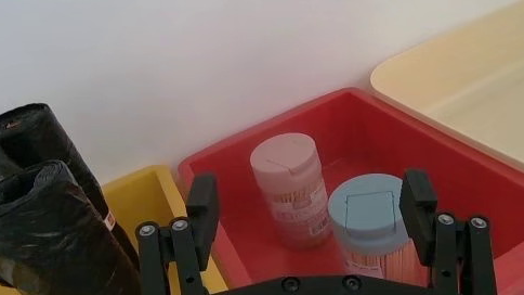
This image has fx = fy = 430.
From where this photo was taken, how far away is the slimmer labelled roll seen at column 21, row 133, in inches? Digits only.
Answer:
9.8
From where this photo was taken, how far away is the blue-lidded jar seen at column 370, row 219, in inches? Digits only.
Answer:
9.3
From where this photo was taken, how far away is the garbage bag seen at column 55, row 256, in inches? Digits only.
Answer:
7.5
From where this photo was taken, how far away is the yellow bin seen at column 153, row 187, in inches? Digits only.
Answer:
14.3
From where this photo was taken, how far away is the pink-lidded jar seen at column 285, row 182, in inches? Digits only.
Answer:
11.9
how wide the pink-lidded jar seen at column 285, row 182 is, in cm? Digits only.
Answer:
4.6
